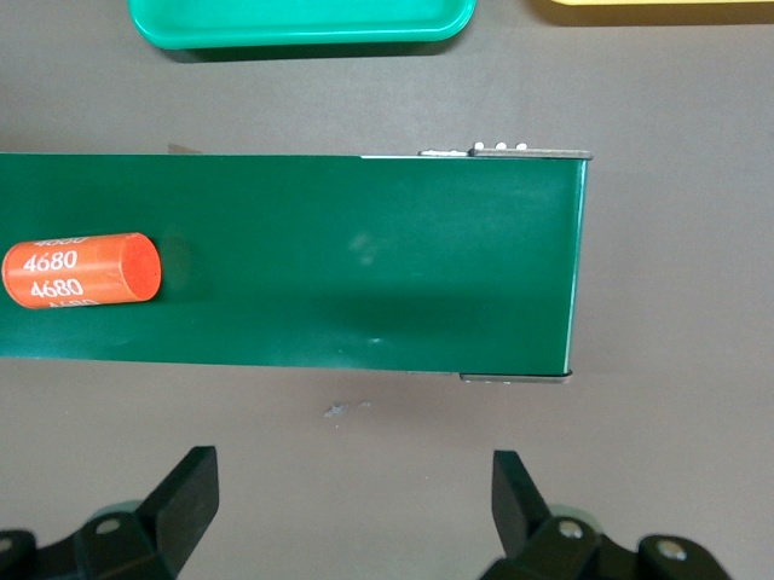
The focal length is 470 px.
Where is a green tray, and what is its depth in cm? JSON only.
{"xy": [171, 23], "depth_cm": 35.7}
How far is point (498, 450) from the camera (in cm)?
42.3
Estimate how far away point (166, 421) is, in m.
0.435
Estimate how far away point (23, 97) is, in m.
0.383
